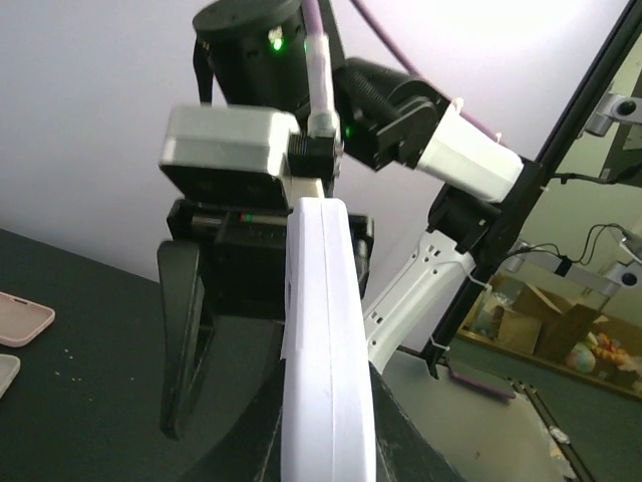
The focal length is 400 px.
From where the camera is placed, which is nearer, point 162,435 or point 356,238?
point 356,238

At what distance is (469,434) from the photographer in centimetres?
67.5

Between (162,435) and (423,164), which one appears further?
(162,435)

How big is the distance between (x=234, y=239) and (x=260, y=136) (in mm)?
65

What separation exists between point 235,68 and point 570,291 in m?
3.25

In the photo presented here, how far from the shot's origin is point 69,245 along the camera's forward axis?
0.77 m

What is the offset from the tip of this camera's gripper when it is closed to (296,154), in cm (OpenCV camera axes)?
(-0.9, -6.3, 3.8)

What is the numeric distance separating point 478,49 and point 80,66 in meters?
0.66

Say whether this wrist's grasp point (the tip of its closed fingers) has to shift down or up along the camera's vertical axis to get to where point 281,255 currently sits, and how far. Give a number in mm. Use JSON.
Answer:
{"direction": "up", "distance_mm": 28}

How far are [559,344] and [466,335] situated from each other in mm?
719

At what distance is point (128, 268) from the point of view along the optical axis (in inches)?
30.99

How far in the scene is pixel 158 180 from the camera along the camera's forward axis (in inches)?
28.43

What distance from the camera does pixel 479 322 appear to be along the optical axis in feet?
9.73

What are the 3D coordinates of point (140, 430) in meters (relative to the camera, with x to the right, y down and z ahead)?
(-0.215, 0.221, 0.463)

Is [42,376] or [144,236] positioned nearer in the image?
[42,376]

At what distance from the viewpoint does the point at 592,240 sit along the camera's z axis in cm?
74.5

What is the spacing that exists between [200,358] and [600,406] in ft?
11.10

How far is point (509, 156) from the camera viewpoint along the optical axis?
1.286 ft

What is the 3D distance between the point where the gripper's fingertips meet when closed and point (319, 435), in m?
0.04

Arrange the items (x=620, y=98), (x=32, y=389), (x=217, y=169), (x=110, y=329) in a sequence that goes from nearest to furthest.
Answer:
(x=217, y=169) → (x=32, y=389) → (x=110, y=329) → (x=620, y=98)

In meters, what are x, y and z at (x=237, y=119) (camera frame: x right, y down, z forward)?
(-0.028, -0.041, 0.131)

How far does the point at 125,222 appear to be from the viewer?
2.467 ft

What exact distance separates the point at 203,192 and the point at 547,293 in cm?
323.2

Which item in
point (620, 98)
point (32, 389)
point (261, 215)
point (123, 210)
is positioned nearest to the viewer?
point (261, 215)

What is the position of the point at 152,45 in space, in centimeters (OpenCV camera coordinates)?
(-27.8, -32.4, 64.0)

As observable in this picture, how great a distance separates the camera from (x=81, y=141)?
696mm

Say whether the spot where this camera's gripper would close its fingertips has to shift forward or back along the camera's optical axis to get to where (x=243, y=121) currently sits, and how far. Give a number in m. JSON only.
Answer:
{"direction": "forward", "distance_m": 0.035}
